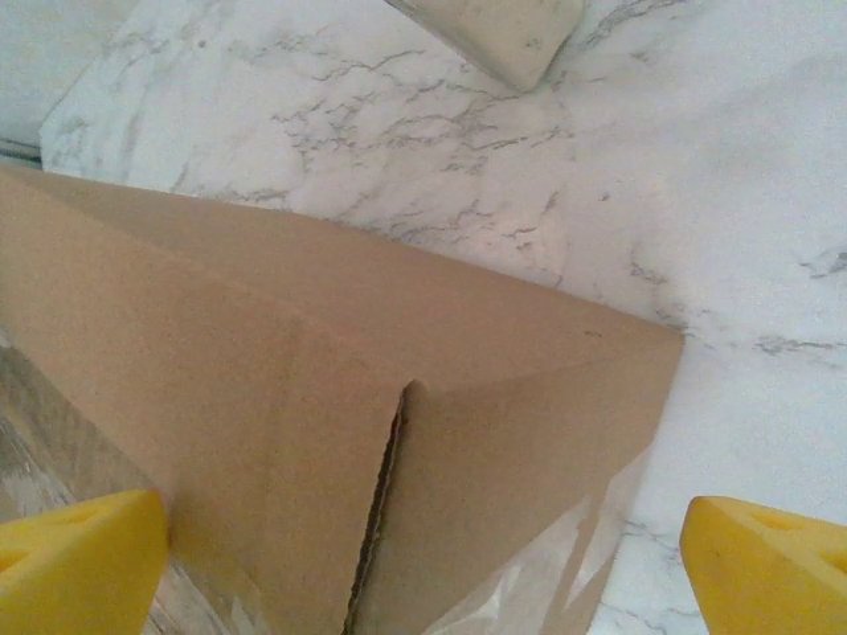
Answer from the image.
The gripper is lined up with the box near <392, 435> once it moves 0.4 cm left and 3.3 cm up.
